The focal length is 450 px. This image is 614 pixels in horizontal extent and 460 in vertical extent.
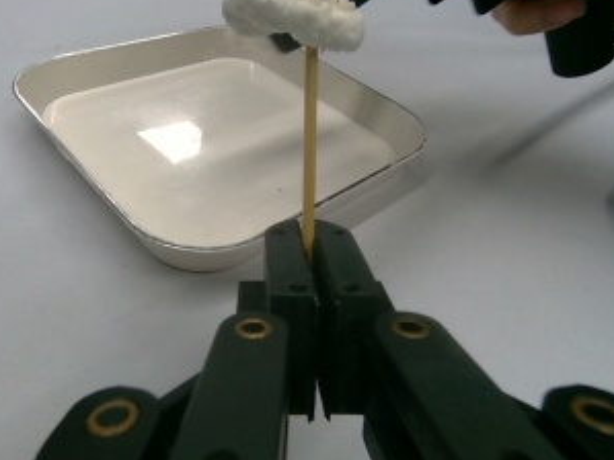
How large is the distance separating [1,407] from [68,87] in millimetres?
161

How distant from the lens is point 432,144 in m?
0.245

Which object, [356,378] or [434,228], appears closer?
[356,378]

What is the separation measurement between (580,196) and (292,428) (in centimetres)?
19.1

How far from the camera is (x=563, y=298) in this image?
17.9 cm

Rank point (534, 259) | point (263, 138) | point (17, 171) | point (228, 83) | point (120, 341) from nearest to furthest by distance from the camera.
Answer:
point (120, 341) → point (17, 171) → point (534, 259) → point (263, 138) → point (228, 83)

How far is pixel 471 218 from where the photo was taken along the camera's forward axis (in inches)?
8.03

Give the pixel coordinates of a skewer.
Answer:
(311, 130)

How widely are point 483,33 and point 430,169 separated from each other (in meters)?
0.237

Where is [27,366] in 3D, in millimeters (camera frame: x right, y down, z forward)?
(-78, 38, 116)

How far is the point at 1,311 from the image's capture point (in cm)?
12.6

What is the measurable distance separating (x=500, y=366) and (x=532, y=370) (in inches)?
0.43

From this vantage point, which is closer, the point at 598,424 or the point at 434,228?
the point at 598,424

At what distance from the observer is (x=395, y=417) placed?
0.209ft

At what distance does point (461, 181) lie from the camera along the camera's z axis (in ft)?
0.735

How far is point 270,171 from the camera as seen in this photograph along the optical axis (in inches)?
7.77

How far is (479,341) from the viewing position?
155 mm

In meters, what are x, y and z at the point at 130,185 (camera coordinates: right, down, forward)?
(-0.071, -0.018, 0.173)
